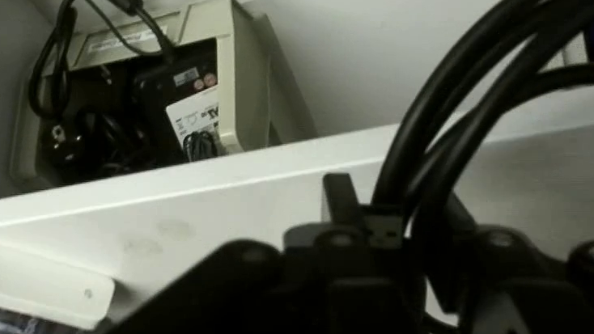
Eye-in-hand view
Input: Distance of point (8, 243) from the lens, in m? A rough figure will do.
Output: Its depth is about 0.30 m.
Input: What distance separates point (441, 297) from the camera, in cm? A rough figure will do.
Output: That's 15 cm.
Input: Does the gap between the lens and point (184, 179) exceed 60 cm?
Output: No.
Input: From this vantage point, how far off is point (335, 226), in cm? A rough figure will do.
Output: The depth is 13 cm.
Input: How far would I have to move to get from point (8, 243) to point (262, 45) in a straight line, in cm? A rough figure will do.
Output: Estimated: 36 cm.
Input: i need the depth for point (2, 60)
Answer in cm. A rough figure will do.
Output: 55 cm or so.
